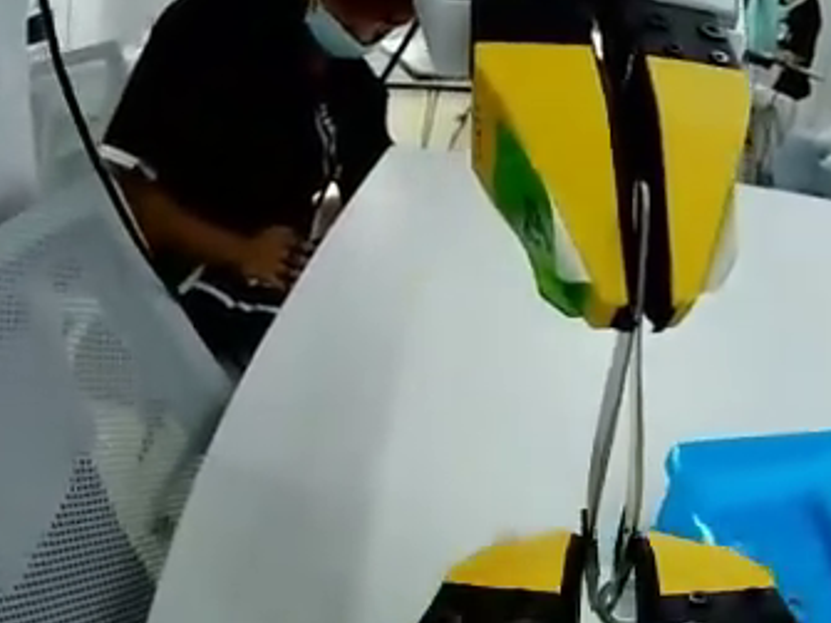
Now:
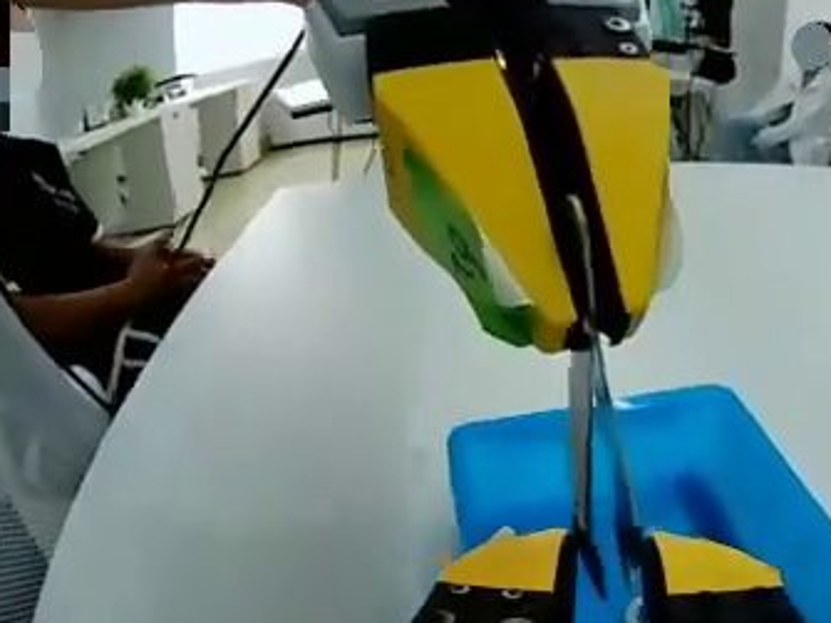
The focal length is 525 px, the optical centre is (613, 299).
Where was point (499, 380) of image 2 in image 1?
[653, 394]
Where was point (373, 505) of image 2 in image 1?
[555, 501]
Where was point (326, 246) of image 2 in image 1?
[454, 224]
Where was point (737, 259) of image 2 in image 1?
out of view
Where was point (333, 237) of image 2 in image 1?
[459, 214]
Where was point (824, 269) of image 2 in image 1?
out of view
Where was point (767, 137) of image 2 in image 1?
out of view
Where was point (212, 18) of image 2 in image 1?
out of view
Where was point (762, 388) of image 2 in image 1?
out of view
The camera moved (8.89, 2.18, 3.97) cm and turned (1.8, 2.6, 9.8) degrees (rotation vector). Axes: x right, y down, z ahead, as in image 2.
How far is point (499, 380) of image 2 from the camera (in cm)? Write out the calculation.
Match in image 1: (653, 394)
Lens distortion: small
Corrected for the turn = (653, 394) rotated by (-1.8, -2.6, -9.8) degrees = (646, 405)
Shift in x = 646 - 499 = 147 px
Pixels from centre = 646 - 613 = 33 px
Depth = (focal length * move right - pixels from centre * move ahead) / shift = (525 * 8.89 - 33 * 3.97) / 147 = (4667.25 - 131.01) / 147 = 4536.24 / 147 = 30.9 cm
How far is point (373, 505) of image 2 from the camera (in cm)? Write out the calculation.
Match in image 1: (555, 501)
Lens distortion: too large to triangulate
Estimated depth: about 21.3 cm
